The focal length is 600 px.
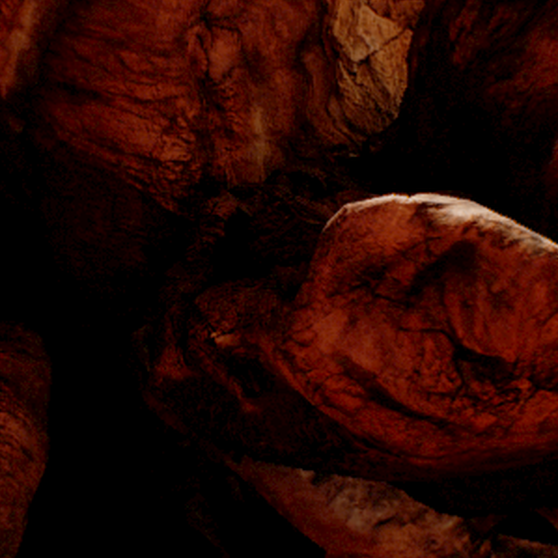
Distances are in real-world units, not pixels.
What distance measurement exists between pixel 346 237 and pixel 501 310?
182 centimetres

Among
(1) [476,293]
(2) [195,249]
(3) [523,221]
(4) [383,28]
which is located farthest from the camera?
(4) [383,28]

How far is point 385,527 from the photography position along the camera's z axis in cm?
1273

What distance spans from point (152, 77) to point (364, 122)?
583cm

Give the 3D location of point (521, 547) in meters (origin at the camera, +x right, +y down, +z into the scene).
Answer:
(5.87, 6.68, 16.15)

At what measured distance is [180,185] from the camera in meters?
14.0

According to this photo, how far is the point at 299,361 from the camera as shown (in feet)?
26.7

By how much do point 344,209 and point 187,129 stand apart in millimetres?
7398

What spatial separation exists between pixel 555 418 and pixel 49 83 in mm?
12687

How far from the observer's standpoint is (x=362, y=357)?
7.82 meters

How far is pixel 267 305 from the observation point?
8818 mm

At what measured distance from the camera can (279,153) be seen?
591 inches

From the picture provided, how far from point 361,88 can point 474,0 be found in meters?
5.33

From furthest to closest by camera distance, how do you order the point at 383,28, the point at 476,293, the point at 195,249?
the point at 383,28 → the point at 195,249 → the point at 476,293

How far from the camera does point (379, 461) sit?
949 centimetres

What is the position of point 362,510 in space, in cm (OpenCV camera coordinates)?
(164, 483, 1302)

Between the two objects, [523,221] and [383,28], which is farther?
[383,28]

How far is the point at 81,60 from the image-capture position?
44.0 feet

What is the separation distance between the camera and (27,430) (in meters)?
13.1

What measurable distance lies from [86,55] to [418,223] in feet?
32.5

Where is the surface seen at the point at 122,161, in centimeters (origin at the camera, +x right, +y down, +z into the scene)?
(-372, -277, 1354)

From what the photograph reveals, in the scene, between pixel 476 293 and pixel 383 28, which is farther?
pixel 383 28
